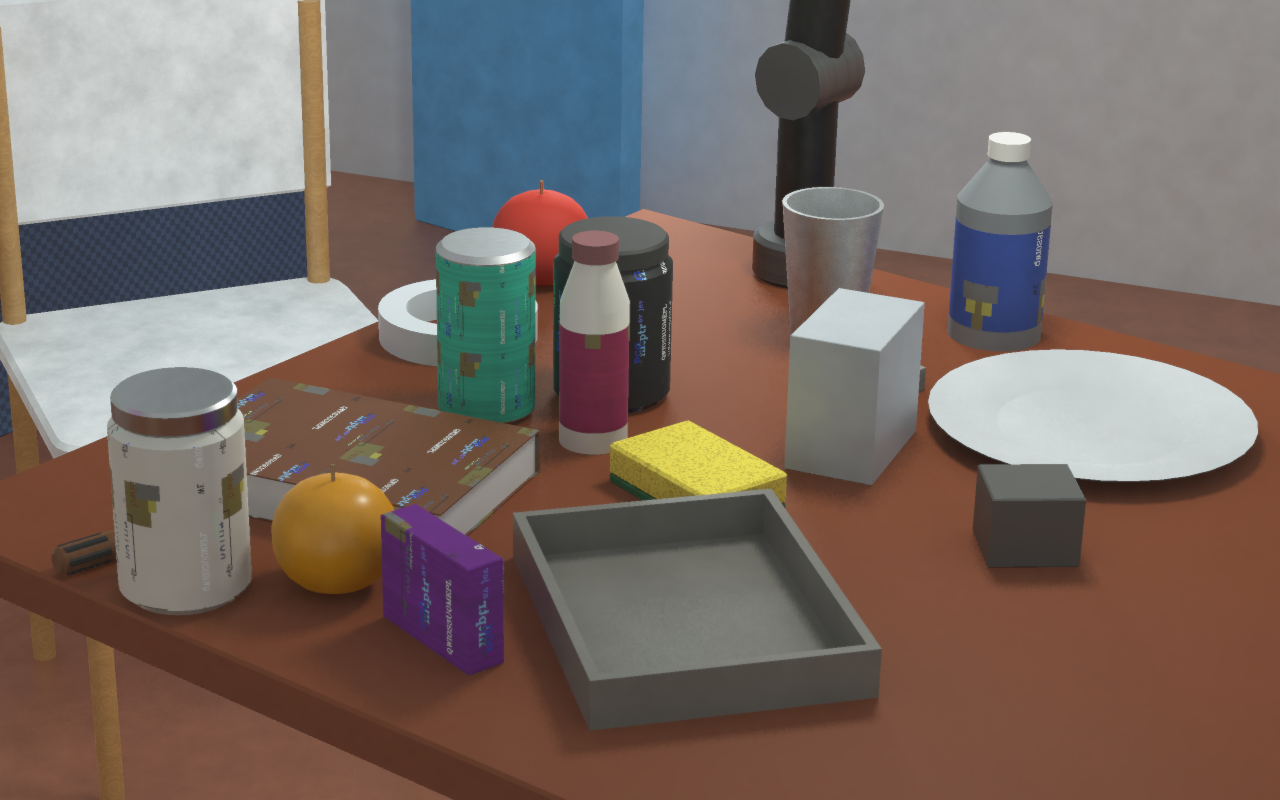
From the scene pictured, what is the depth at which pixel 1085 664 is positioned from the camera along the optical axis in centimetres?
136.8

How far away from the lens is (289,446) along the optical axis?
1.543m

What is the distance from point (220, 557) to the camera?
4.566 feet

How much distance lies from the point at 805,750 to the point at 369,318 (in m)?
1.772

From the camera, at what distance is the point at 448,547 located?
4.400ft

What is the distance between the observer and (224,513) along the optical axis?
54.50 inches

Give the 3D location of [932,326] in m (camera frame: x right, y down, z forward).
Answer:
(0.218, -0.055, 1.833)

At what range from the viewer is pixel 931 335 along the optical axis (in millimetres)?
1816

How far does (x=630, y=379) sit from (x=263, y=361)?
126.7 cm

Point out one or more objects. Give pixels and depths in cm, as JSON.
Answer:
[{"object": "can", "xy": [486, 324], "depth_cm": 161.4}, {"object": "bottle", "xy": [594, 347], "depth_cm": 158.2}]

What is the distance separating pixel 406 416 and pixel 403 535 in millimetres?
236

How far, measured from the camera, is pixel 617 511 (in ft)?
4.832

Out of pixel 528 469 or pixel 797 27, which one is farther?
pixel 797 27

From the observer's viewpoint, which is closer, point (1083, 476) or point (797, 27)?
point (1083, 476)

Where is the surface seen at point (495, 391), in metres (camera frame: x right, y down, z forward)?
(-0.096, -0.006, 1.634)

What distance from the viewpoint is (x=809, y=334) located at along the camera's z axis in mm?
1562

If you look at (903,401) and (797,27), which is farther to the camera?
(797,27)

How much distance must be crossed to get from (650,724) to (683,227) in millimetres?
791
